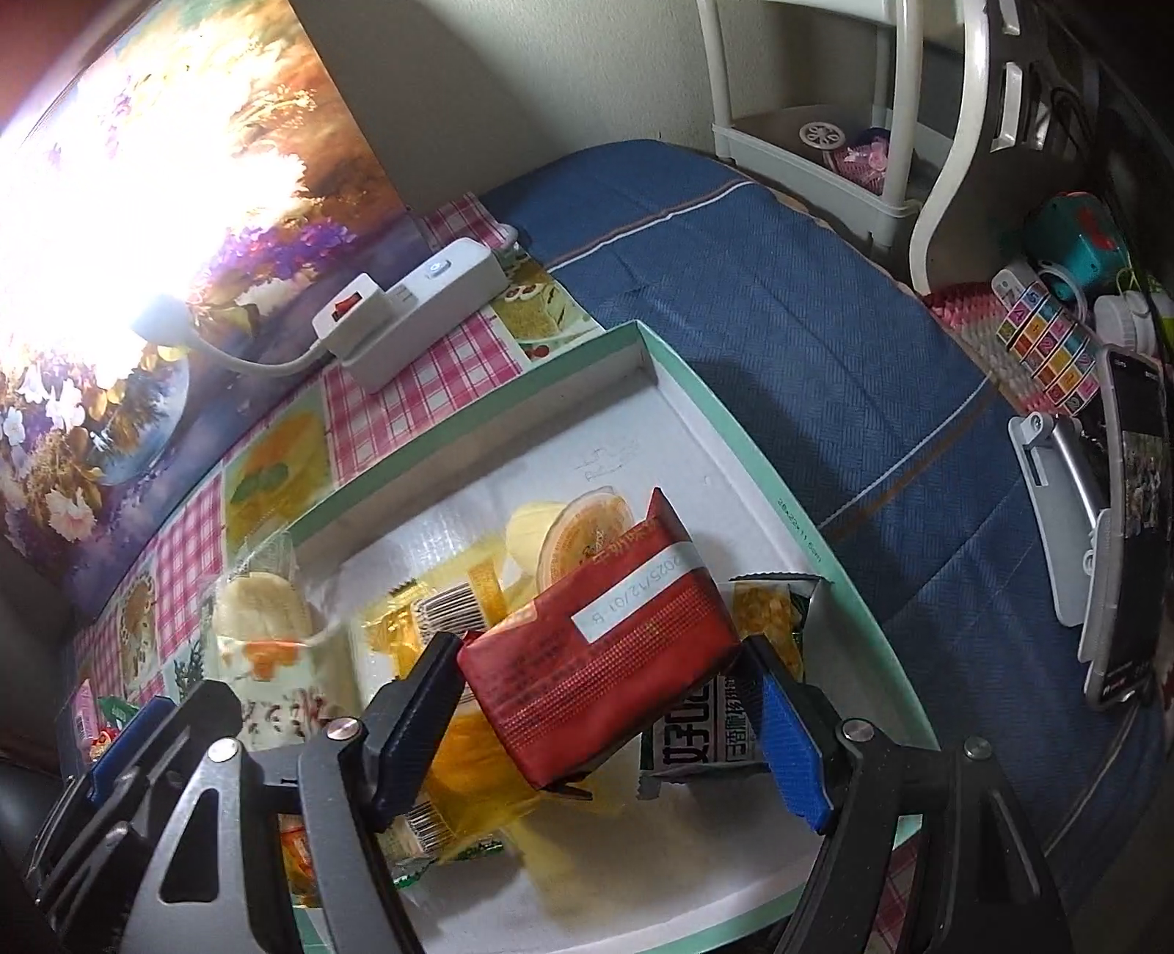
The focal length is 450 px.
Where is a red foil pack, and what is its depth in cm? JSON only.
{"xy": [588, 664], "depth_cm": 9.9}
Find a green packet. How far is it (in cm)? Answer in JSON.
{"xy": [703, 737], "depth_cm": 12.5}
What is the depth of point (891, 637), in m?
0.15
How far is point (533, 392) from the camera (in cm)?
19.6
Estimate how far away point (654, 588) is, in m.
0.10
